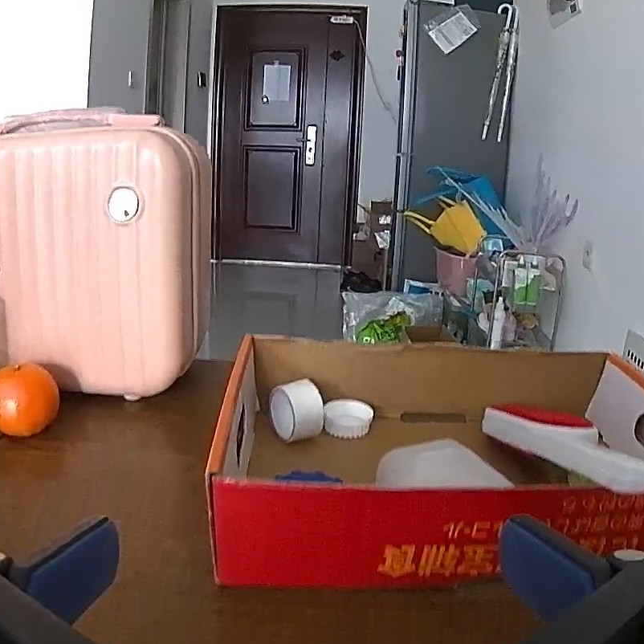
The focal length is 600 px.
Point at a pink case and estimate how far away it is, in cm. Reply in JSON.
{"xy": [102, 288], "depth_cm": 47.0}
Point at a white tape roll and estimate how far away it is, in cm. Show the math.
Location: (298, 401)
Endpoints: (288, 383), (304, 439)
Apparent size = sqrt((304 - 288)**2 + (439 - 383)**2) = 58 px
Actual size ~ 4.4 cm
Depth = focal length * actual size / apparent size = 600 * 4.4 / 58 = 45.5 cm
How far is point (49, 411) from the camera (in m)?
0.448
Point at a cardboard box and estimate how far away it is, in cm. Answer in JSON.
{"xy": [275, 535], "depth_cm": 29.1}
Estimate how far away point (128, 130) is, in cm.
43.1
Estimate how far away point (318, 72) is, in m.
4.244
